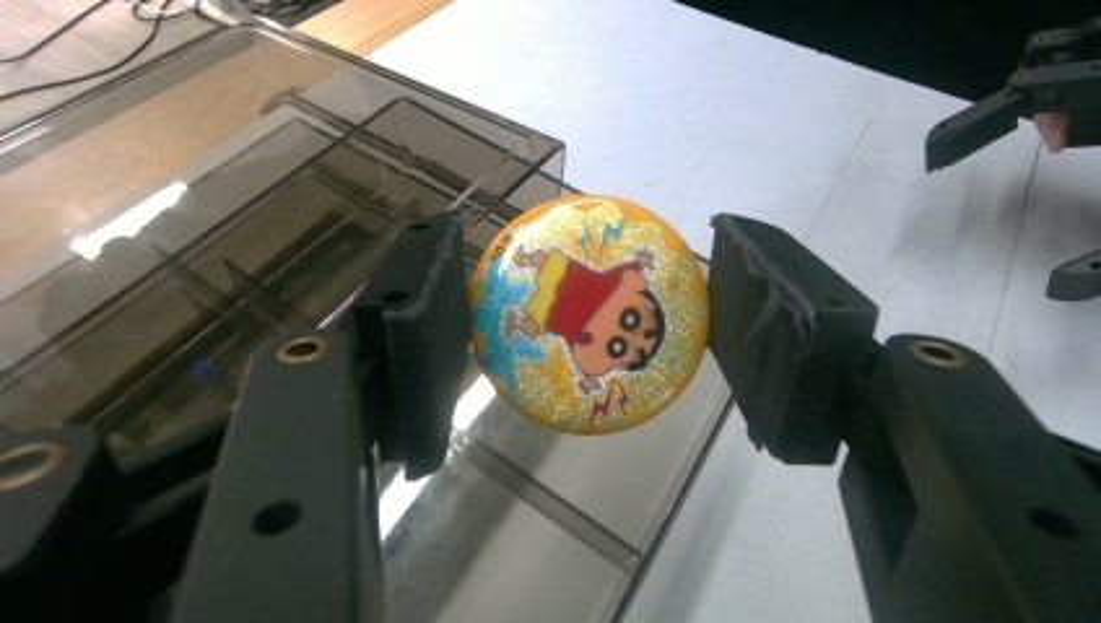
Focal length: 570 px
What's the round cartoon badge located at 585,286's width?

Close to 4.1 centimetres.

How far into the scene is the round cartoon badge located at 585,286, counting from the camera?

Its depth is about 9.5 centimetres.

